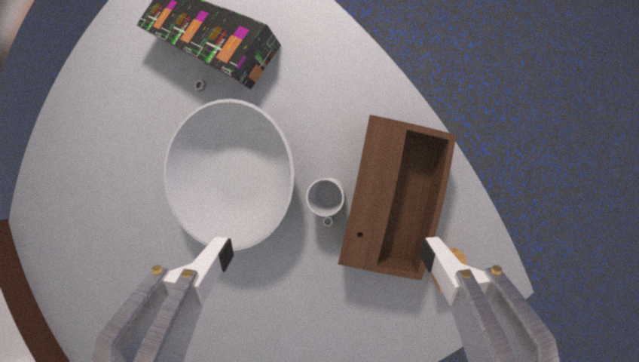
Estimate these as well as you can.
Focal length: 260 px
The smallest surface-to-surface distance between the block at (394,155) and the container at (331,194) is 7mm.
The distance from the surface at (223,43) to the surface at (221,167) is 132mm.
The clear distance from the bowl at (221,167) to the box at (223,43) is 21mm.
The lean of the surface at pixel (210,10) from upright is 90°.
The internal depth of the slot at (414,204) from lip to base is 32mm.
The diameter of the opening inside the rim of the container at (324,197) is 30mm.
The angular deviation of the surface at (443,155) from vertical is 1°.
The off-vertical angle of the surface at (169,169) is 20°.
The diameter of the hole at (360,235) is 5mm.
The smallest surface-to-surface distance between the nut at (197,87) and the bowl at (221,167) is 52mm.
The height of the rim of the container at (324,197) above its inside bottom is 34mm.
